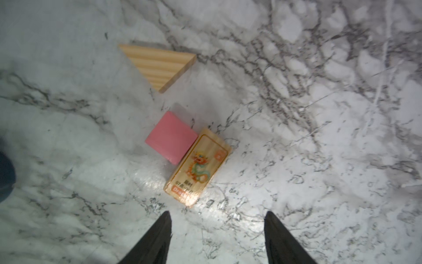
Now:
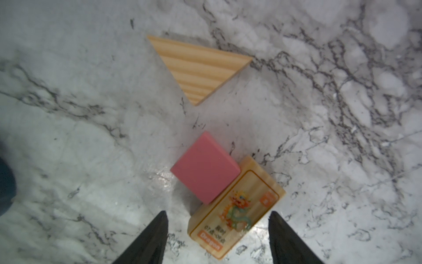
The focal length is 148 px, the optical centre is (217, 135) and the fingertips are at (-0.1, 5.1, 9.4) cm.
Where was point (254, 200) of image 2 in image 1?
[210, 157]
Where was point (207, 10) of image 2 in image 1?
[162, 24]
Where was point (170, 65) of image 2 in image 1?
[136, 63]
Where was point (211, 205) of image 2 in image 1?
[179, 165]
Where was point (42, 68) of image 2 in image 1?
[35, 74]
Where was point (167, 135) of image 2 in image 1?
[141, 118]
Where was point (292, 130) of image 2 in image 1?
[235, 105]
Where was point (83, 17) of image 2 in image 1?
[67, 33]
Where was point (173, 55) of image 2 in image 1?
[138, 56]
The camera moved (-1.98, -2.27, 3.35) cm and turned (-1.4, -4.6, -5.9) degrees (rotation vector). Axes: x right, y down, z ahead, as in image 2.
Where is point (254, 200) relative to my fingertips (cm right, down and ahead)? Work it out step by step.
In image 1: (210, 157)
Lens distortion: small
Without the rotation = (210, 157) rotated by (1.4, 4.6, 5.9) degrees = (220, 153)
Parallax in y = 153 − 200 = -47 px
Pixels from centre = 153 − 135 = 18 px
Depth = (focal length × move down − pixels from centre × move ahead) ÷ parallax = (148 × (-2.27) − 18 × 3.35) ÷ (-47) = (-335.96 − 60.3) ÷ (-47) = -396.26 ÷ (-47) = 8.4 cm
Right of the camera ≈ 2.1 cm
Down from the camera ≈ 3.5 cm
Offset = (right, down, depth) − fingertips = (2.1, 3.5, 8.4) − (-0.1, 5.1, 9.4) = (2.2, -1.6, -1.0) cm
Between the fingers? no
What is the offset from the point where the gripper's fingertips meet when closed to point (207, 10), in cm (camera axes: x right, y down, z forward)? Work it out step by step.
In image 1: (162, 24)
Lens distortion: small
Without the rotation = (162, 24) rotated by (1.4, 4.6, 5.9) degrees = (186, 16)
Parallax in x = 186 − 207 = -21 px
Pixels from centre = 186 − 217 = -31 px
Depth = (focal length × move right − pixels from centre × move ahead) ÷ parallax = (148 × (-1.98) − (-31) × 3.35) ÷ (-21) = (-293.04 − (-103.85)) ÷ (-21) = -189.19 ÷ (-21) = 9.0 cm
Right of the camera ≈ -0.6 cm
Down from the camera ≈ -7.1 cm
Offset = (right, down, depth) − fingertips = (-0.6, -7.1, 9.0) − (-0.1, 5.1, 9.4) = (-0.5, -12.2, -0.4) cm
Between the fingers? no
